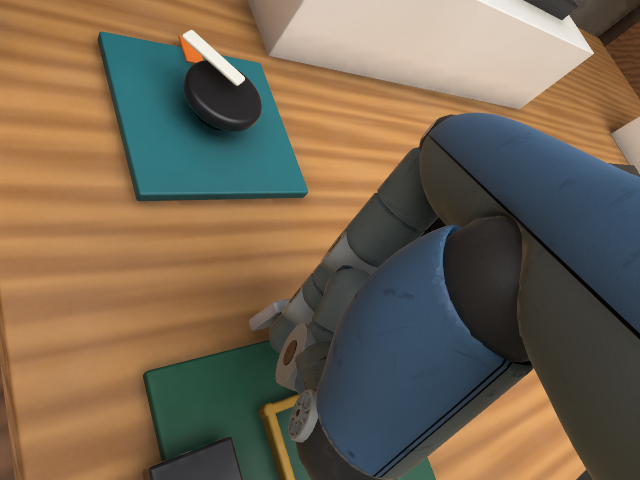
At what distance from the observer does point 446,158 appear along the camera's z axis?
0.16 meters

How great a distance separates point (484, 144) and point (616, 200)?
0.06 metres

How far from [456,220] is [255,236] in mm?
220

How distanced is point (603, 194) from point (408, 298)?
4.9 centimetres

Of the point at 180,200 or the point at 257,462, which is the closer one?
the point at 257,462

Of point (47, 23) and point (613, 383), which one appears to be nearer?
point (613, 383)

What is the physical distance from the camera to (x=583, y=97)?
3.365ft

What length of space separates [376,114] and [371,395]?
17.07 inches

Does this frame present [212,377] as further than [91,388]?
Yes

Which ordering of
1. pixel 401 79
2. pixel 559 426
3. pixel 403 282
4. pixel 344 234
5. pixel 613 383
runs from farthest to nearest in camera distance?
1. pixel 401 79
2. pixel 559 426
3. pixel 344 234
4. pixel 403 282
5. pixel 613 383

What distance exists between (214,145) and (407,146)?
0.25m

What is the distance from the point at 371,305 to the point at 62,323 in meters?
0.20

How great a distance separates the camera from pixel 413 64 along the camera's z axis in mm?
547

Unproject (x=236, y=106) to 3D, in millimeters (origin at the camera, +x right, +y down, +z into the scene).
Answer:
(-61, -98, 337)

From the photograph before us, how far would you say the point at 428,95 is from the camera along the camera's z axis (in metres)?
0.61

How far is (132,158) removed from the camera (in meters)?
0.30

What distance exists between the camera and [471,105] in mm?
670

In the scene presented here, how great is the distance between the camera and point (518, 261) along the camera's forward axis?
106 mm

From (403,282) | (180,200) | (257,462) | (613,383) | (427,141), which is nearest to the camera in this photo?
(613,383)

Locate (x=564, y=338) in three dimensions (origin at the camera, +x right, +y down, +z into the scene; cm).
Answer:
(4.6, 1.9, 8.6)

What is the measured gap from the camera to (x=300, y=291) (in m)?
0.24

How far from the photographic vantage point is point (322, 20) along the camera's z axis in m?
0.43

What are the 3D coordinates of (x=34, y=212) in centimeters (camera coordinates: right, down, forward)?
(-16.5, -1.6, 26.5)
